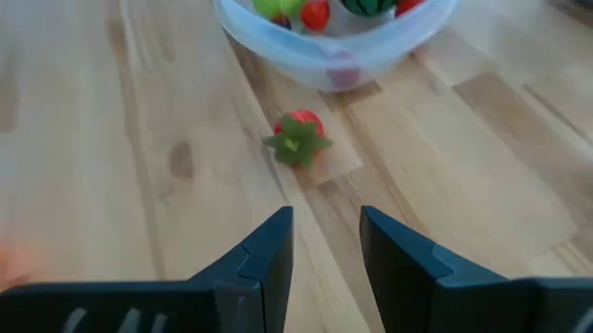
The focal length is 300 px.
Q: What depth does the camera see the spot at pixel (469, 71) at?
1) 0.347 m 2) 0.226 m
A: 2)
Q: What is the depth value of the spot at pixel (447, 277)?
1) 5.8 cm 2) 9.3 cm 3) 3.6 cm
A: 1)
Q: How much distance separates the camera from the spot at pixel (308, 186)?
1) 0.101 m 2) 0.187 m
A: 2)
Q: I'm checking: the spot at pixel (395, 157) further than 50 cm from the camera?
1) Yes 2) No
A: 2)
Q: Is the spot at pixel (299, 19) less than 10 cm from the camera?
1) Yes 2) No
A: 2)
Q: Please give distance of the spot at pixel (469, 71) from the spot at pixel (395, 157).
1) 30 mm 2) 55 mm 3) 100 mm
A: 3)
